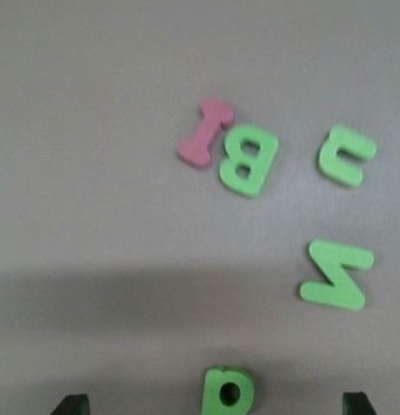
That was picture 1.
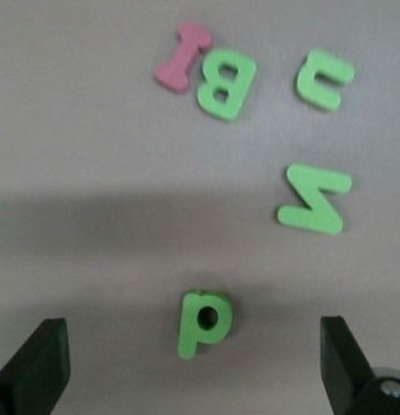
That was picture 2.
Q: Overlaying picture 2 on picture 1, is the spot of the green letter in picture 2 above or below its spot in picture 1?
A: above
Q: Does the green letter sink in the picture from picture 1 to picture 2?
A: no
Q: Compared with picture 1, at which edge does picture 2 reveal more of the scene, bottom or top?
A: bottom
